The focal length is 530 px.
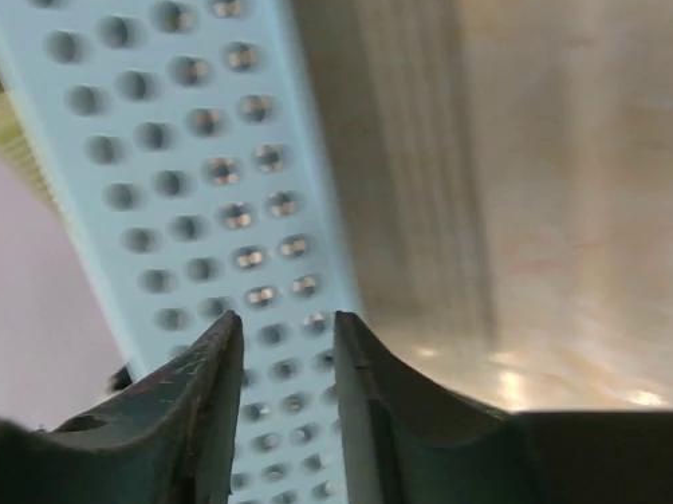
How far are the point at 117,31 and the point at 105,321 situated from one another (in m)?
0.809

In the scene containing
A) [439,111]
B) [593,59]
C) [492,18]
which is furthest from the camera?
[439,111]

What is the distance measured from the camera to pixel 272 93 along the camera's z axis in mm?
167

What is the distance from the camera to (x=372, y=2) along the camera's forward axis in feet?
0.806

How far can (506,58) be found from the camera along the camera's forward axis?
0.665 feet

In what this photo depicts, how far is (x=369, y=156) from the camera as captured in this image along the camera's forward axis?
0.970 feet

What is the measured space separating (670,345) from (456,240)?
10.1cm

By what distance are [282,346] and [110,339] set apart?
0.772 meters

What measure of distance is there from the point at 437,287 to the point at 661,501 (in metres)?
0.265

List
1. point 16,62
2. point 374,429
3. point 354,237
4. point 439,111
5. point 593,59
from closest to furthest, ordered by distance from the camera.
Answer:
point 374,429 < point 16,62 < point 593,59 < point 439,111 < point 354,237

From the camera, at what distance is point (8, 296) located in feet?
2.550

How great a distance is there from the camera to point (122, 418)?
73 millimetres

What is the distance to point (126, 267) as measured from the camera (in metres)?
0.168

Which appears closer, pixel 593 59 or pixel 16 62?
pixel 16 62

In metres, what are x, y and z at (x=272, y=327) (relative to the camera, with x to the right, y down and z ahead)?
(-0.024, 0.028, 0.192)

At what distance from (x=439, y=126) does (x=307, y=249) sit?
10.0 cm

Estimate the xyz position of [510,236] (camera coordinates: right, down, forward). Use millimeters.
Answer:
(77, -7, 238)

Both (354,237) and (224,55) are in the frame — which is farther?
(354,237)

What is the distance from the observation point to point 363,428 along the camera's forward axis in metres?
0.085

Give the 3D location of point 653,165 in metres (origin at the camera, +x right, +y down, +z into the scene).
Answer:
(0.103, -0.028, 0.176)

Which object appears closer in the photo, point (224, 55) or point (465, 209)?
point (224, 55)

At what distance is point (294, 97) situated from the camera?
0.169 m

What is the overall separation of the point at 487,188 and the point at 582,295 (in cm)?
6.0
